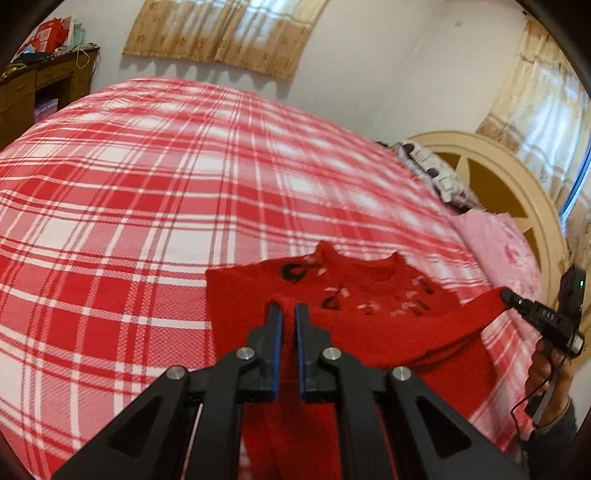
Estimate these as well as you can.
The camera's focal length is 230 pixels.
deeper object, the spot at (469, 283) vs the spot at (215, 190): the spot at (469, 283)
the spot at (191, 149) z distance from camera: 12.8 inches
red-and-white plaid cover (x, y): (148, 192)
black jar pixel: black jar not found
